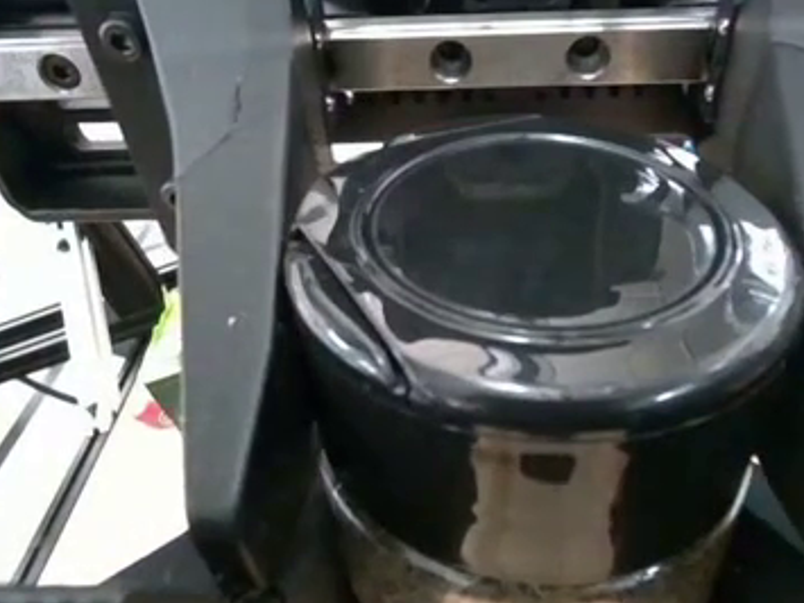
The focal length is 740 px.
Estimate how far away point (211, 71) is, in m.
0.079
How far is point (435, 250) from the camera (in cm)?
6.1
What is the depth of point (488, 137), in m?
0.075
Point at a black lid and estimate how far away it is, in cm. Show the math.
Position in the image: (528, 275)
Opposite edges: (288, 273), (800, 273)
Span in pixels = 800 - 288 = 512 px
Real span ≈ 4.2 cm
Depth = focal length * real span / span in pixels = 740 * 4.2 / 512 = 6.1 cm
